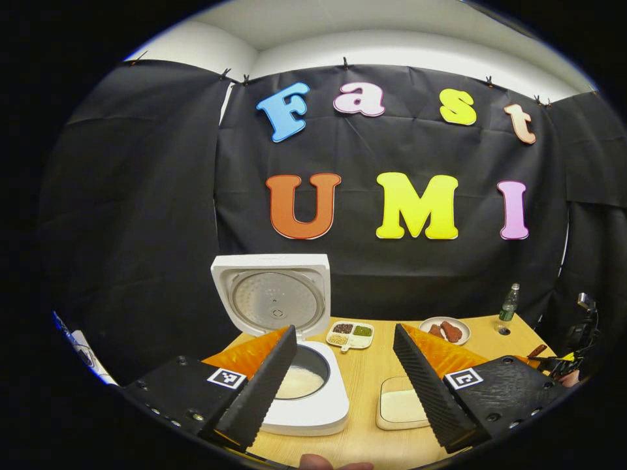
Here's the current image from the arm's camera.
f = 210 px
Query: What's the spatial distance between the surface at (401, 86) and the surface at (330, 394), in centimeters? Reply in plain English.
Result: About 115.9 centimeters apart.
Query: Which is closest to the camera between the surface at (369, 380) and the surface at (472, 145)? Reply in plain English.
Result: Pretty sure it's the surface at (369, 380).
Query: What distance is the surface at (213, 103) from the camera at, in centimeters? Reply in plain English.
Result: The camera is 72.1 centimeters from the surface at (213, 103).
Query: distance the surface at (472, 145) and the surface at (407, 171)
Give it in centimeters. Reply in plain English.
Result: Estimated: 32.9 centimeters.
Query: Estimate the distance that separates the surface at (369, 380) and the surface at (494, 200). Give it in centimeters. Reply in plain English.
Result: Around 86.7 centimeters, point to point.
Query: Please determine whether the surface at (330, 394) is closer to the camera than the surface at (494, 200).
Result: Yes.
